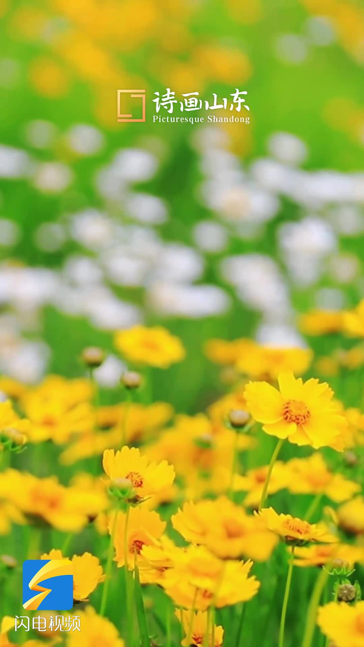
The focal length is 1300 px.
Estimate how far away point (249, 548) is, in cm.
65.2
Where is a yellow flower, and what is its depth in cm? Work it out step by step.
Position in the image: (224, 530)
Opposite edges: (177, 513), (275, 545)
Size in pixels = sqrt((275 - 177)^2 + (545 - 513)^2) = 103 px
True size ≈ 5.3 cm
Depth = focal length * true size / size in pixels = 1300 * 5.3 / 103 = 66.9 cm
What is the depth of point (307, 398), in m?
0.79
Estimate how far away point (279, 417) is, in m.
0.78
